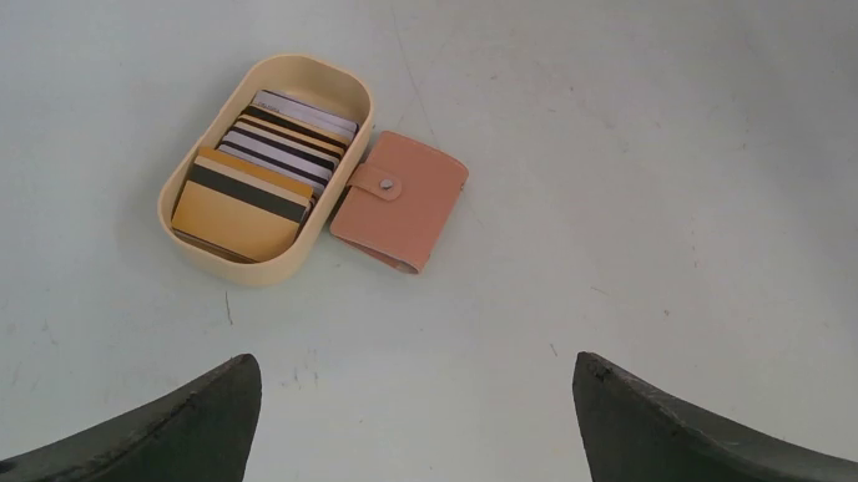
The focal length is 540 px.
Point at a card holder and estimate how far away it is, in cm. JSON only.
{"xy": [405, 186], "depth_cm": 41.2}
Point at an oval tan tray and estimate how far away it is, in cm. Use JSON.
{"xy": [299, 75], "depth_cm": 43.7}
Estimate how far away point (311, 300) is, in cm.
39.0
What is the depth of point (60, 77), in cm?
43.3
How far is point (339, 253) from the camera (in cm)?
40.8
